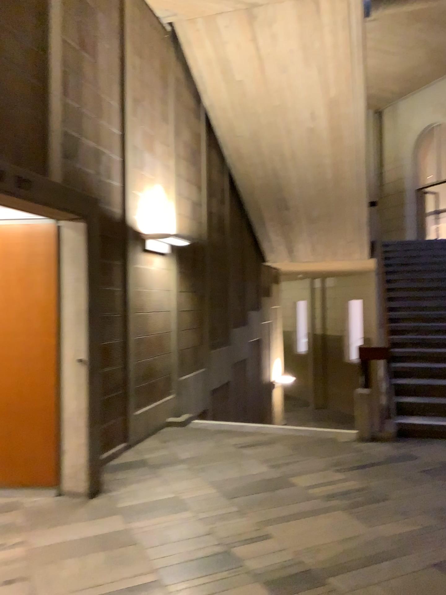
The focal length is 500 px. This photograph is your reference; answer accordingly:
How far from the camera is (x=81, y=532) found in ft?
10.2

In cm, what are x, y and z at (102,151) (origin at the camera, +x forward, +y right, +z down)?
(478, -115, -135)

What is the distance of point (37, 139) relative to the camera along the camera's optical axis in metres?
3.76

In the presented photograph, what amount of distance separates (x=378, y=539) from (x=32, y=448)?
2482 millimetres

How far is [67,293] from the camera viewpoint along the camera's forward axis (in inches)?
145

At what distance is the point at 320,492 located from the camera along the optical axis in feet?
12.1

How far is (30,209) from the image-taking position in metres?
3.24

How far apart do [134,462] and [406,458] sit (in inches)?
96.6

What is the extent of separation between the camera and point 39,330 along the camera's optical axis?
3.72 m

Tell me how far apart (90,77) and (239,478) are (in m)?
3.78

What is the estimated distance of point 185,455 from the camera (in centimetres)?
466

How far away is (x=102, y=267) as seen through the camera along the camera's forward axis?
187 inches

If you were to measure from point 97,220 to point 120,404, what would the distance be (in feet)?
6.01

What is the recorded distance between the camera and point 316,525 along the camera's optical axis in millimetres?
3137

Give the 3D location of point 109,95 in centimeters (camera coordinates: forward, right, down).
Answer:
(493, -112, -194)

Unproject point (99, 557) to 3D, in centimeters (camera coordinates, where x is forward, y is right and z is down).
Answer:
(278, -68, 150)

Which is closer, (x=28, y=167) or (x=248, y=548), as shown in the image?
(x=248, y=548)

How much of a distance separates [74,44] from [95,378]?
117 inches

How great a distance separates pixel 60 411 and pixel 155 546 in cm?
127
